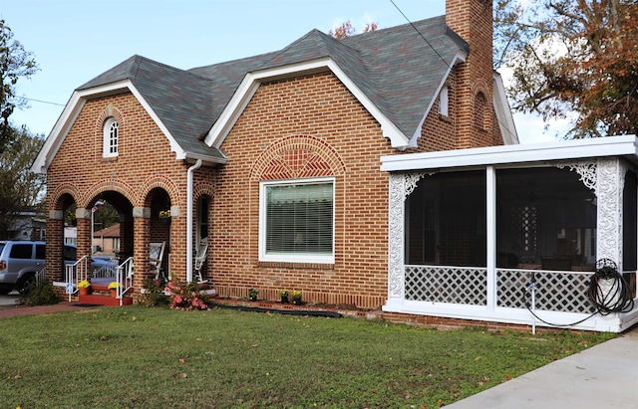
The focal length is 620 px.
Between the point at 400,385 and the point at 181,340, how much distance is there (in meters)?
4.13

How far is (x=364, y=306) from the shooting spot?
1248 cm

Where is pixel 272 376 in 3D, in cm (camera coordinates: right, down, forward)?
(-53, 197, 703)

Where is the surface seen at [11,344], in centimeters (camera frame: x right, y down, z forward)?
(-469, 214, 940)

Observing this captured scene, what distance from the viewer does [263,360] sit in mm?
7934

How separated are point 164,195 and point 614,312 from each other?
12439mm

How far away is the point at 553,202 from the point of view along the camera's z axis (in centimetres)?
1566

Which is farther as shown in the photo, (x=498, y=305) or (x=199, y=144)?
(x=199, y=144)

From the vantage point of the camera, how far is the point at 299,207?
13.9 m

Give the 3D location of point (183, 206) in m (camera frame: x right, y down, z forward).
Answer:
(-3.13, 0.05, 14.29)

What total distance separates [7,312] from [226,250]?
500 centimetres

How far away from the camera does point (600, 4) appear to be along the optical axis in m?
22.2

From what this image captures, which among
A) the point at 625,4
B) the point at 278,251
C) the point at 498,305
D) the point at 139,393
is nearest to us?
the point at 139,393

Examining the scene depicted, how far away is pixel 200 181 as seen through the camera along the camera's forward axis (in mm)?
14648

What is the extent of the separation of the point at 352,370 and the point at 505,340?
3310 mm

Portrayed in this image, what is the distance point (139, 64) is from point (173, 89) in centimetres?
108

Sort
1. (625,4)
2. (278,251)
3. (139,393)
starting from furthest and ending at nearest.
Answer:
(625,4)
(278,251)
(139,393)

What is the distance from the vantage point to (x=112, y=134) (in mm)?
16062

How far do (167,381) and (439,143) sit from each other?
8.97m

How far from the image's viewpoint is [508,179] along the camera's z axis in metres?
12.9

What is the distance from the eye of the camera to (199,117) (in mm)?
16109

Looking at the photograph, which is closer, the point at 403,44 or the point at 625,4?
the point at 403,44
